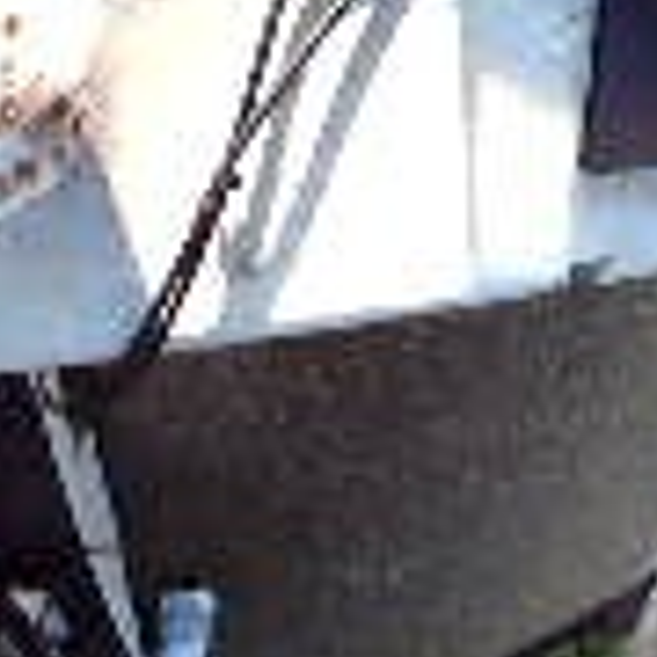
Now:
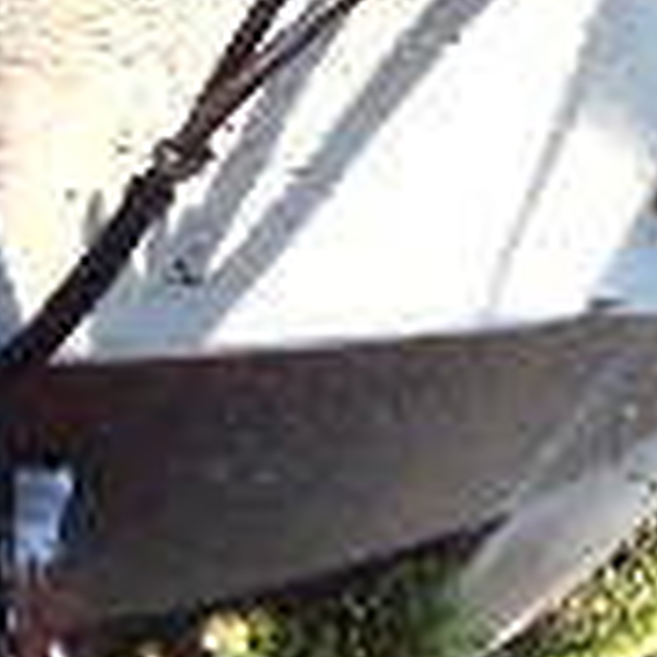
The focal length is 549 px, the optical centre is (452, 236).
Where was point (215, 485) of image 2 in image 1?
[349, 589]
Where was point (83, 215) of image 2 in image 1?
[179, 228]
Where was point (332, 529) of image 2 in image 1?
[478, 620]
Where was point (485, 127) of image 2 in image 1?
[412, 135]
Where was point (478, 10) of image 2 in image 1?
[378, 62]
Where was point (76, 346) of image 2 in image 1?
[185, 328]
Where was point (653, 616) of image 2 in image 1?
out of view
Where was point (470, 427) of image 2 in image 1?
[592, 487]
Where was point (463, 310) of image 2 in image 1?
[455, 278]
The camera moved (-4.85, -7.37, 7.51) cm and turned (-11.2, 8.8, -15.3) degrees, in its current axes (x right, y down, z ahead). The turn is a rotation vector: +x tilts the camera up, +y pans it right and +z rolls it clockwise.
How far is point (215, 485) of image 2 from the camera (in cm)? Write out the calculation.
Match in image 1: (349, 589)
Lens distortion: too large to triangulate
Estimated depth ≈ 101.5 cm
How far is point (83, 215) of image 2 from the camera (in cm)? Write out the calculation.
Match in image 1: (179, 228)
Lens distortion: too large to triangulate
Estimated depth ≈ 11.8 cm
